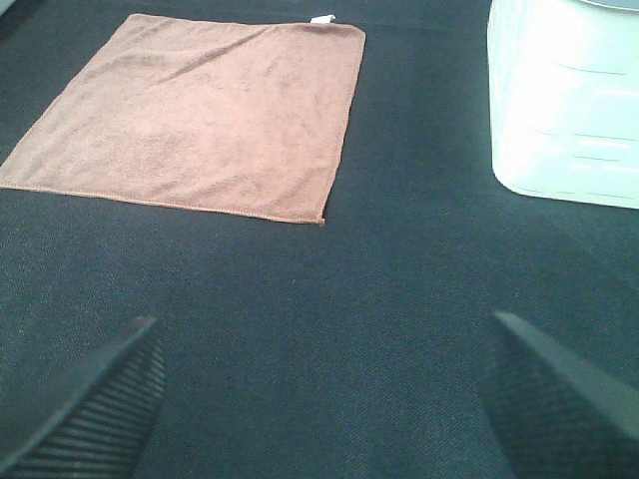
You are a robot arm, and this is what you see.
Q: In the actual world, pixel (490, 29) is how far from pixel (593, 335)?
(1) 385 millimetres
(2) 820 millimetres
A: 1
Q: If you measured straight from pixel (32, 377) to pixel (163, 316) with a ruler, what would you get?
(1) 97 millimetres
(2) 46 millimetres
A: 1
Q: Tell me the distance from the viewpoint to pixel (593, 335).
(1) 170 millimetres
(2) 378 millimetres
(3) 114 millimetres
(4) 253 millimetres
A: 2
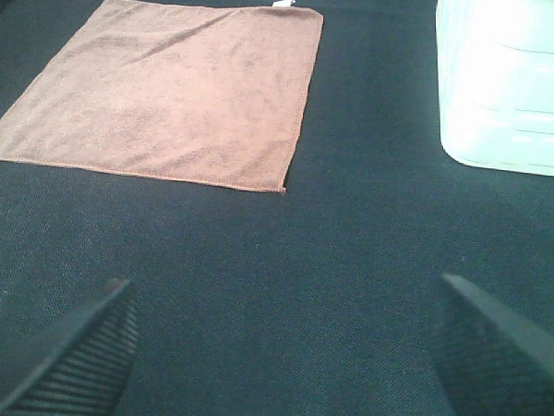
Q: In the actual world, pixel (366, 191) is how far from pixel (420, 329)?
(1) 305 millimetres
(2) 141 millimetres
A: 2
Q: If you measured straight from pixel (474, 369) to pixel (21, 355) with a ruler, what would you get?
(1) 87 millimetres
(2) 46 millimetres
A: 1
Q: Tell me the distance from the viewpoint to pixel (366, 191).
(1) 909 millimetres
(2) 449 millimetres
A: 2
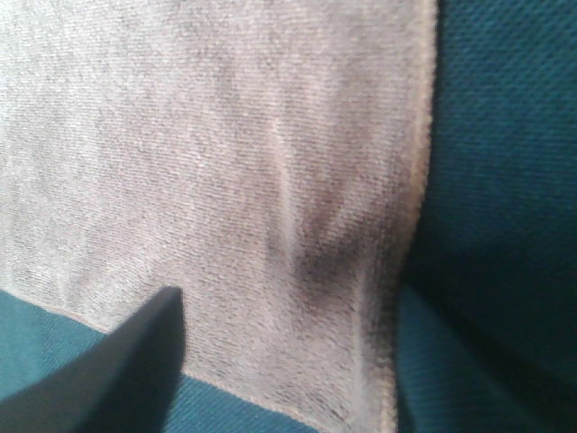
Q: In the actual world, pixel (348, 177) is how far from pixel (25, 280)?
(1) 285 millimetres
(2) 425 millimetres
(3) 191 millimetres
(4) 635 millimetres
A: 3
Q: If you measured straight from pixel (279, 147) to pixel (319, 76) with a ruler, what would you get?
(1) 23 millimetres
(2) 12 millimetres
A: 1
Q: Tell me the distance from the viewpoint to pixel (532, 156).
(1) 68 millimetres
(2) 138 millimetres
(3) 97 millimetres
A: 3
